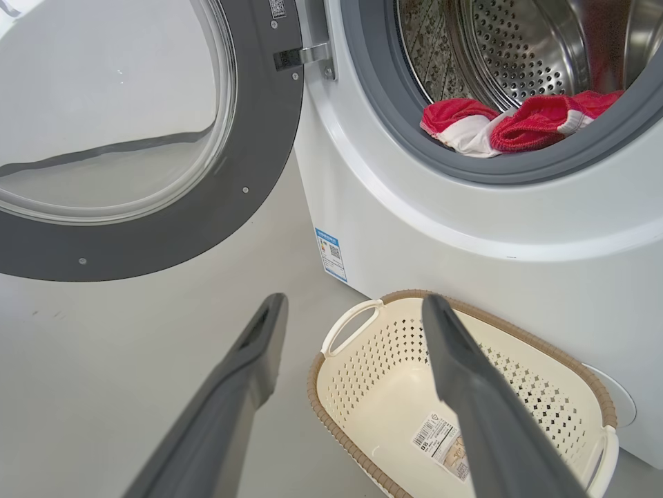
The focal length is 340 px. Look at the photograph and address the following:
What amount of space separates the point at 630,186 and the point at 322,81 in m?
0.380

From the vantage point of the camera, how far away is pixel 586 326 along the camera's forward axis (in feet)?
1.110

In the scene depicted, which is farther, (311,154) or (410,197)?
(311,154)

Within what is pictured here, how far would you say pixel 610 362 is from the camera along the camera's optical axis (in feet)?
1.100

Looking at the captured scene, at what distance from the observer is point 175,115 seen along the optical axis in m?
0.402

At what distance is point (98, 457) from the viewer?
1.718 ft

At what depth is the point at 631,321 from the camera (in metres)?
0.300

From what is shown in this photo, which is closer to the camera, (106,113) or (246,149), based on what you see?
(106,113)

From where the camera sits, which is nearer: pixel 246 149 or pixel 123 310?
pixel 246 149

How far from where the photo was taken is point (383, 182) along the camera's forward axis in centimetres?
49.2

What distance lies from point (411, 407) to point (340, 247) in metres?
0.306

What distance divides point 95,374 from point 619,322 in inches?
34.10

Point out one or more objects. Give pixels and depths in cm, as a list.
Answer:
- clothes (510, 122): 37.5 cm
- basket (385, 360): 52.8 cm

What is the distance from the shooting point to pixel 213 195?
44.7 cm

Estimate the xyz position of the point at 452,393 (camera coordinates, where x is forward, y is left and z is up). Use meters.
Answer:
(0.078, -0.029, -0.035)

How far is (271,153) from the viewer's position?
466mm

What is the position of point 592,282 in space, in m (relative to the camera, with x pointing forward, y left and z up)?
(0.313, -0.254, -0.032)

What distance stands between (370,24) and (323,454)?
56.7 cm
